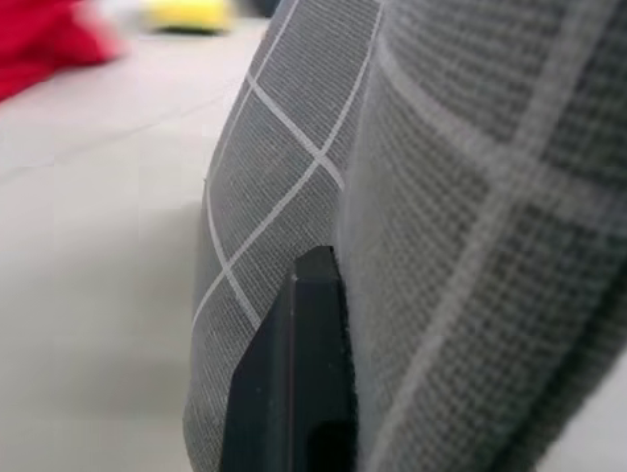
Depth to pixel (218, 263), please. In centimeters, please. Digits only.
11.9
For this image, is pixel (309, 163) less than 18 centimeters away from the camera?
yep
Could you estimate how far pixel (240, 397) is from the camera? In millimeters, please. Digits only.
65
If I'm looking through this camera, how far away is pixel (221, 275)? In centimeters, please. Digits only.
11.6
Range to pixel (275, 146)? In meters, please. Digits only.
0.116
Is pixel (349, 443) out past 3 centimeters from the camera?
yep
